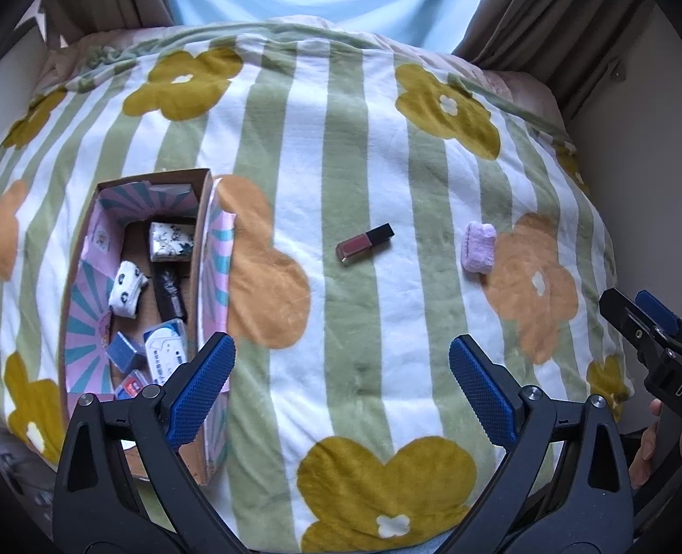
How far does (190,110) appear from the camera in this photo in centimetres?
34.6

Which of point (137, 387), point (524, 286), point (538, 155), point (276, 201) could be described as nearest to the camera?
point (137, 387)

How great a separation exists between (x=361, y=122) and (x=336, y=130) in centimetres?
4.5

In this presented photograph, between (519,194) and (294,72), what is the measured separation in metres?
0.506

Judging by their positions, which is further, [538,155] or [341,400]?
[538,155]

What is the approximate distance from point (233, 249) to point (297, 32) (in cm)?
53.4

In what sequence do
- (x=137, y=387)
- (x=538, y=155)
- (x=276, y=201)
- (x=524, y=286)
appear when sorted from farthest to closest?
(x=538, y=155)
(x=524, y=286)
(x=276, y=201)
(x=137, y=387)

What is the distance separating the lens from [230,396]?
273 mm

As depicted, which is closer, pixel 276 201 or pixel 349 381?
pixel 349 381

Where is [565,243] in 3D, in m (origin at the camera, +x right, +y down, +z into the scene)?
(0.487, -0.064, 0.430)

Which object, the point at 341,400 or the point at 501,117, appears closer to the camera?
the point at 341,400

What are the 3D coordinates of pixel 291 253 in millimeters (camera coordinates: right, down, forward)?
(-64, -30, 348)

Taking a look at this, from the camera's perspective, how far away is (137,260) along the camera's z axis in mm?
292

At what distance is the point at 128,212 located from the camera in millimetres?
279

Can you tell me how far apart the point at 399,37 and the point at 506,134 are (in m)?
0.616

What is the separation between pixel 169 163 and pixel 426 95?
0.502 meters

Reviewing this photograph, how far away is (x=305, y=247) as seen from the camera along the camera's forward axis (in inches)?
14.14

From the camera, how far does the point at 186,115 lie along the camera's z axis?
1.130 feet

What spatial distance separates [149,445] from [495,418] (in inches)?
4.05

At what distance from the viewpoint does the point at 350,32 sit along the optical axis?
1.469 ft

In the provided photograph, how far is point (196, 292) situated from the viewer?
0.217 m

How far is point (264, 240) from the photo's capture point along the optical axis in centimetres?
34.4

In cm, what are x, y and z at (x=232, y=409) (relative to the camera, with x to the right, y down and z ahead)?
(-12.5, 15.5, 26.7)
